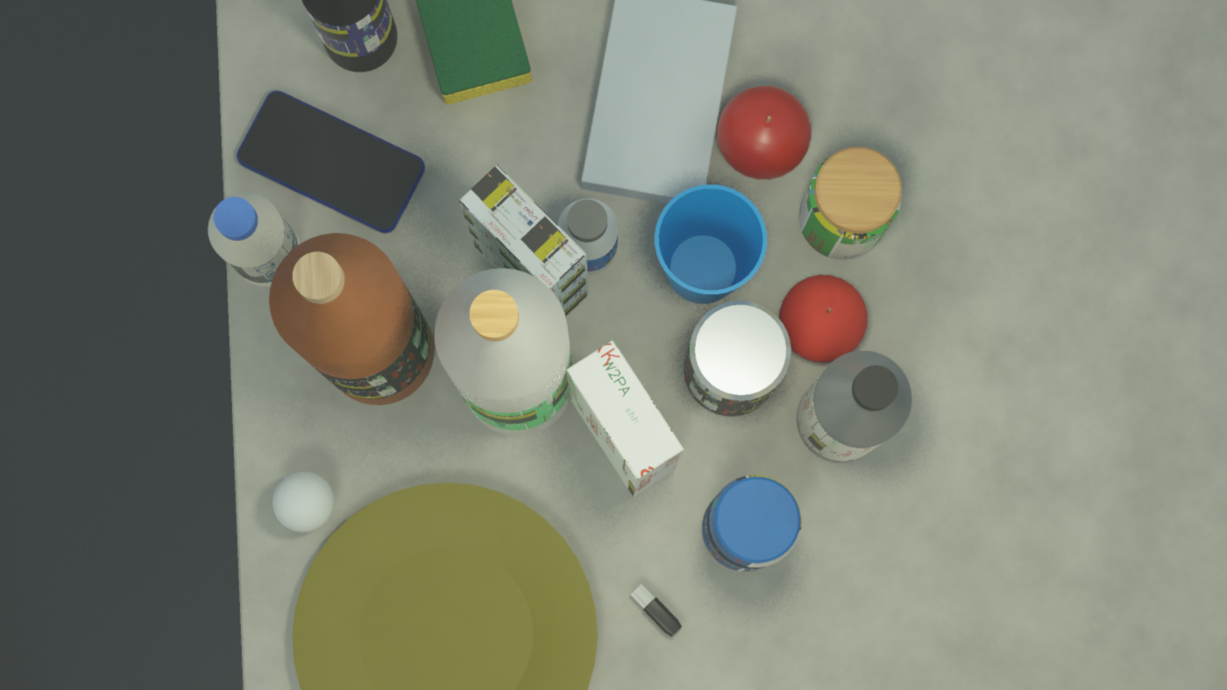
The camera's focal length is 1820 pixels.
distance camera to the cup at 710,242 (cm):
145
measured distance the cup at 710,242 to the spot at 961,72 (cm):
25
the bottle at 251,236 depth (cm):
133
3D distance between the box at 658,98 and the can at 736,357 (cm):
24
